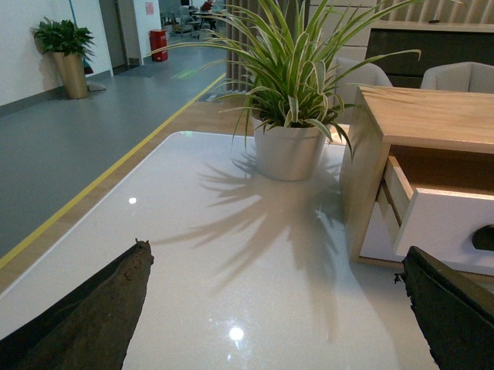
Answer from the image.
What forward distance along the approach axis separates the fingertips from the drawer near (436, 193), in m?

0.154 m.

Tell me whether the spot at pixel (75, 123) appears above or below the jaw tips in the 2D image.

Above.

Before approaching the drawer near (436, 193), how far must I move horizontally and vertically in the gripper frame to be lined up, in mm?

Right: 159 mm; down: 68 mm.

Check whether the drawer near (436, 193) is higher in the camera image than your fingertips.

Yes.

